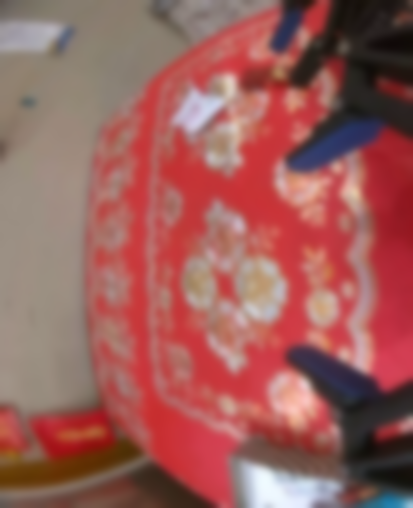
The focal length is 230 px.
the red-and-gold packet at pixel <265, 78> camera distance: 18.5cm
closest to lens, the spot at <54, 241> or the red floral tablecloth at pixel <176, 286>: the red floral tablecloth at pixel <176, 286>
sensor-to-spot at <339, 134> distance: 6.5cm
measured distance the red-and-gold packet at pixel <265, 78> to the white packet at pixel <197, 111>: 9.2cm
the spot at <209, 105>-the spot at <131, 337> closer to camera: the spot at <209, 105>
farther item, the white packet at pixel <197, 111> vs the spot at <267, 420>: the white packet at pixel <197, 111>
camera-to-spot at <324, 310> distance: 15.6cm
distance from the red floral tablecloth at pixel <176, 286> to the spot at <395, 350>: 24.1cm
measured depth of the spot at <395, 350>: 11.2cm
